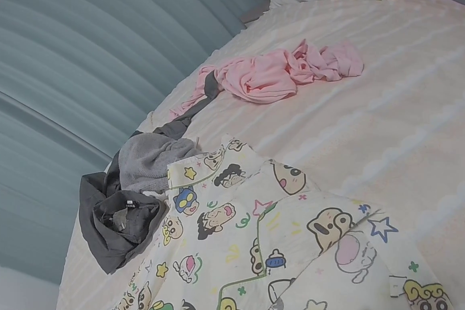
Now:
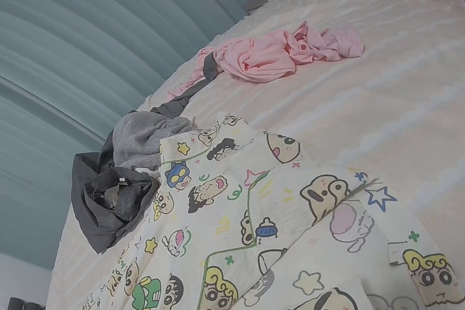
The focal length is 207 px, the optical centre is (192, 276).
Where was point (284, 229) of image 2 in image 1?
[292, 260]
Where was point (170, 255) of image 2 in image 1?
[182, 281]
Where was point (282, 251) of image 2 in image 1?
[291, 280]
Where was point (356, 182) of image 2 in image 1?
[360, 214]
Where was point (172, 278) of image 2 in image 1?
[185, 305]
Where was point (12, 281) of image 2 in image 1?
[18, 295]
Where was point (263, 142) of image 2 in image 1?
[270, 172]
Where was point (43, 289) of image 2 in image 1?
[49, 304]
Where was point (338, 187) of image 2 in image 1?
[342, 220]
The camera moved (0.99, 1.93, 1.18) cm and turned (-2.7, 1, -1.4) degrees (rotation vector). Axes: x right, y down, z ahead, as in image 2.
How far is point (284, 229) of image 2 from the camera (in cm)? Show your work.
Match in image 1: (292, 260)
Lens distortion: too large to triangulate
Depth by eye: about 16.9 cm
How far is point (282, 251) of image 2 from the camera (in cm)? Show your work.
Match in image 1: (291, 280)
Lens distortion: too large to triangulate
Depth by eye: about 17.0 cm
